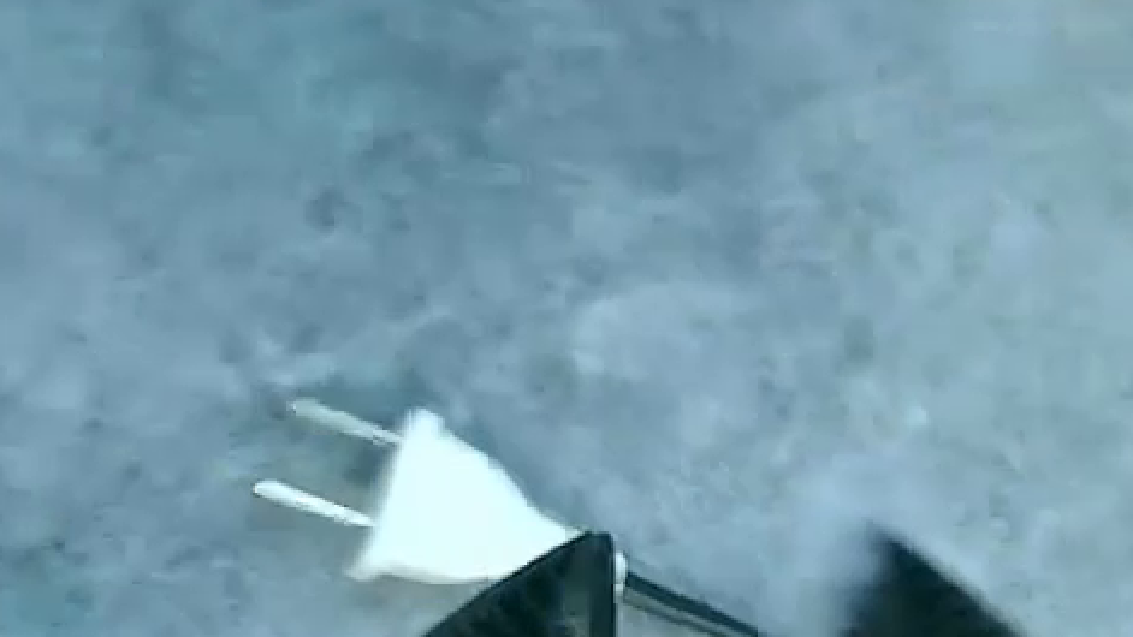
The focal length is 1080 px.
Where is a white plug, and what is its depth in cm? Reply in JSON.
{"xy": [453, 522], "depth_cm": 15.7}
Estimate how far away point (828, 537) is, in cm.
17.7
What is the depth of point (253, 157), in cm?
14.2
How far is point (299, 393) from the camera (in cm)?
14.9
